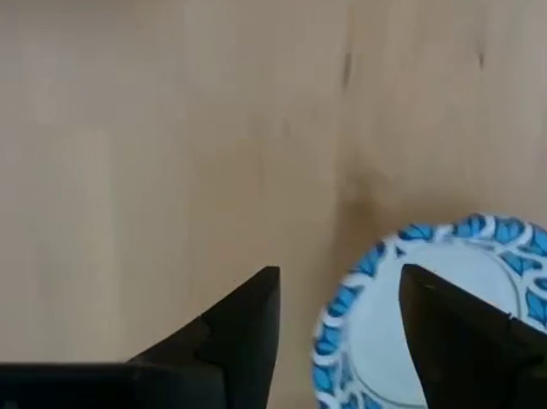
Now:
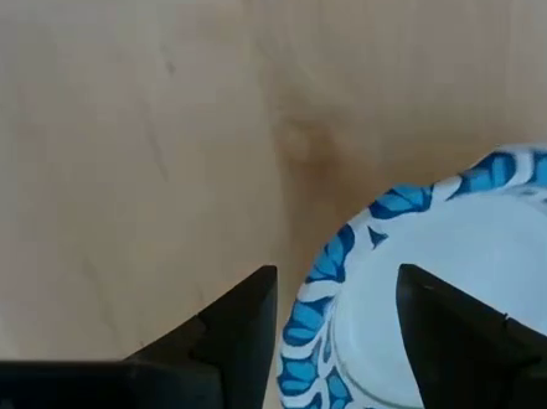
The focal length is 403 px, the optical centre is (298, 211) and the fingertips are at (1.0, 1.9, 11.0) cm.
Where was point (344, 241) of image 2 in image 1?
[379, 250]
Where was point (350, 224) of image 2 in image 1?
[383, 241]
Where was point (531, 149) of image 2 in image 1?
[494, 215]
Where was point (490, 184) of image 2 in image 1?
[470, 232]
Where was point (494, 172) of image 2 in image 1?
[472, 225]
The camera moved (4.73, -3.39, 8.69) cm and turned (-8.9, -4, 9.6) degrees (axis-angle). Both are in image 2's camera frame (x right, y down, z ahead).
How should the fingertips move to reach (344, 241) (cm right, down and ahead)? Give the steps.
Same point in image 1: (379, 250)
Lens distortion: small
With the camera's turn undone = (379, 250) rotated by (8.9, 4, -9.6) degrees = (409, 171)
Parallax in y = 171 - 241 = -70 px
Pixels from centre = 171 - 211 = -40 px
Depth = (focal length × move down - pixels from centre × move ahead) / parallax = (403 × (-3.39) - (-40) × 8.69) / (-70) = (-1366.17 - (-347.6)) / (-70) = -1018.57 / (-70) = 14.6 cm
Right of the camera = (x - centre x) × depth / focal length = (344 - 298) × 14.6 / 403 = 1.7 cm
Down from the camera = (y - centre y) × depth / focal length = (241 - 211) × 14.6 / 403 = 1.1 cm
From the fingertips = (right, down, depth) - fingertips = (1.7, 1.1, 14.6) - (1.0, 1.9, 11.0) = (0.7, -0.8, 3.6) cm
Between the fingers? no
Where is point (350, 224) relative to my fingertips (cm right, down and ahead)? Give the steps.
Same point in image 1: (383, 241)
Lens distortion: small
With the camera's turn undone = (383, 241) rotated by (8.9, 4, -9.6) degrees = (412, 161)
Parallax in y = 161 - 224 = -63 px
Pixels from centre = 161 - 211 = -50 px
Depth = (focal length × move down - pixels from centre × move ahead) / parallax = (403 × (-3.39) - (-50) × 8.69) / (-63) = (-1366.17 - (-434.5)) / (-63) = -931.67 / (-63) = 14.8 cm
Right of the camera = (x - centre x) × depth / focal length = (350 - 298) × 14.8 / 403 = 1.9 cm
Down from the camera = (y - centre y) × depth / focal length = (224 - 211) × 14.8 / 403 = 0.5 cm
From the fingertips = (right, down, depth) - fingertips = (1.9, 0.5, 14.8) - (1.0, 1.9, 11.0) = (0.9, -1.4, 3.8) cm
Between the fingers? no
